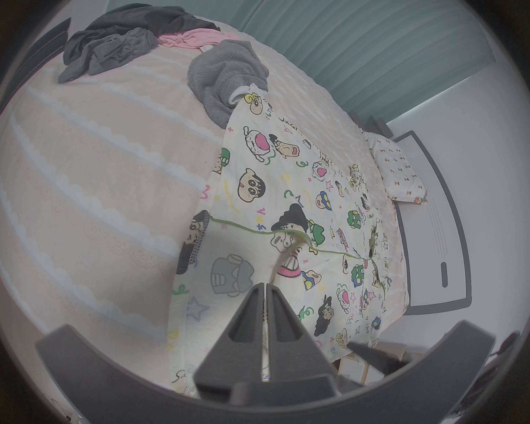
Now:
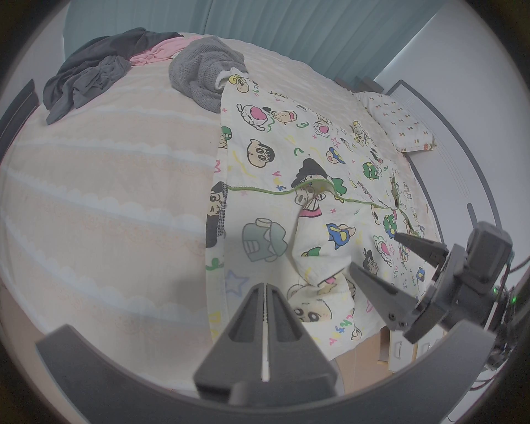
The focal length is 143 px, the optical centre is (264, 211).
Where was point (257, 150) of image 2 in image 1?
[249, 182]
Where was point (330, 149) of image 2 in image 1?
[321, 193]
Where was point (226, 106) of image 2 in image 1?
[233, 126]
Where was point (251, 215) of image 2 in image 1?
[225, 249]
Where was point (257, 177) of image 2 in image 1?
[241, 212]
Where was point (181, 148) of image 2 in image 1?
[175, 162]
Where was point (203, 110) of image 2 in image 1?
[210, 121]
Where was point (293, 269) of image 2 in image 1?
hidden
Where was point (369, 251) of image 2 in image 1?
[329, 297]
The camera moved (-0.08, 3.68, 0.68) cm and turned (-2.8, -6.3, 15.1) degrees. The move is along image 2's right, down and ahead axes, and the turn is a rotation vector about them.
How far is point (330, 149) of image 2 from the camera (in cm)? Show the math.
In image 1: (321, 193)
Lens distortion: too large to triangulate
Estimated depth: about 23.7 cm
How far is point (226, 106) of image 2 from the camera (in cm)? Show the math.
In image 1: (233, 126)
Lens distortion: too large to triangulate
Estimated depth: about 18.4 cm
